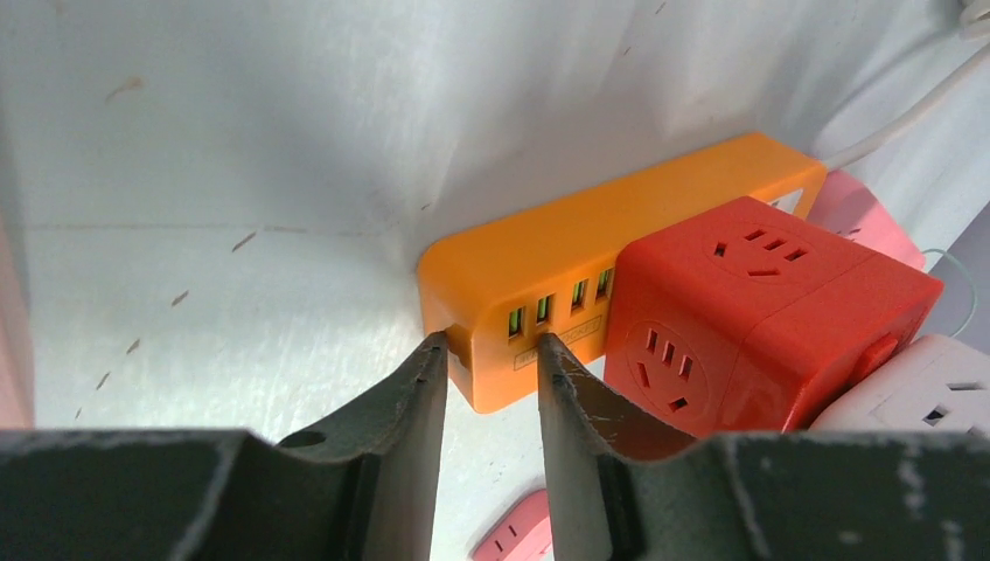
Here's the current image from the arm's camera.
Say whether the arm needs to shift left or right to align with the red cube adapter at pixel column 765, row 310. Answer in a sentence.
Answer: The red cube adapter at pixel column 765, row 310 lies to the gripper's right.
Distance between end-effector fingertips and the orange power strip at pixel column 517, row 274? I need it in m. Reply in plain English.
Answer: Distance from the fingertips to the orange power strip at pixel column 517, row 274: 0.025 m.
